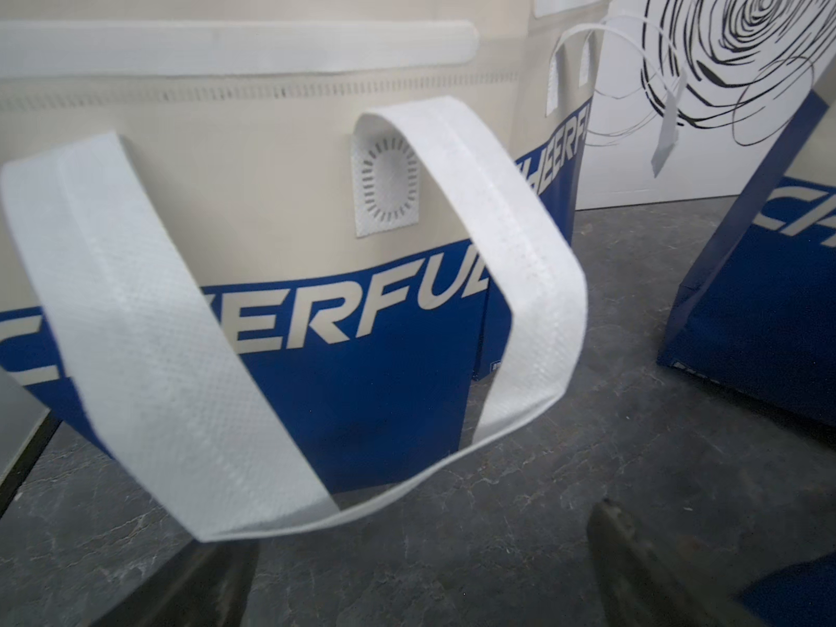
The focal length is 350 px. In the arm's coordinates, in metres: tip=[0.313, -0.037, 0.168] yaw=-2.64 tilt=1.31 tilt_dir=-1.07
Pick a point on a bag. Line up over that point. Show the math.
Bag: pixel (796, 318)
Going straight down, the gripper lands: below the picture
Error right in the picture ≈ 0.264 m
Error up in the picture ≈ 0.145 m
Picture right, in the arm's axes = (cos(yaw), sin(yaw)) = (cos(-2.64), sin(-2.64)) = (-0.877, -0.481)
Picture up, in the arm's axes = (-sin(yaw), cos(yaw)) = (0.481, -0.877)
Move = error right × picture right + error up × picture up = 0.264 × (-0.877, -0.481) + 0.145 × (0.481, -0.877) = (-0.162, -0.254) m
New position = tip + move = (0.313, -0.037) + (-0.162, -0.254) = (0.151, -0.291) m
Length of the move = √((-0.162)² + (-0.254)²) = 0.301 m
Lined up before the move (within 0.02 m)? 0.301 ≥ 0.02, so no
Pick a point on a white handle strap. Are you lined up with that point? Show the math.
White handle strap: pixel (183, 419)
Going straight down, the gripper lands: below the picture
Error right in the picture ≈ -0.050 m
Error up in the picture ≈ 0.004 m
Picture right, in the arm's axes = (cos(yaw), sin(yaw)) = (cos(-2.64), sin(-2.64)) = (-0.877, -0.481)
Picture up, in the arm's axes = (-sin(yaw), cos(yaw)) = (0.481, -0.877)
Move = error right × picture right + error up × picture up = -0.050 × (-0.877, -0.481) + 0.004 × (0.481, -0.877) = (0.046, 0.021) m
New position = tip + move = (0.313, -0.037) + (0.046, 0.021) = (0.359, -0.016) m
Length of the move = √(0.046² + 0.021²) = 0.051 m
Lined up (within 0.02 m)? 0.051 ≥ 0.02, so no
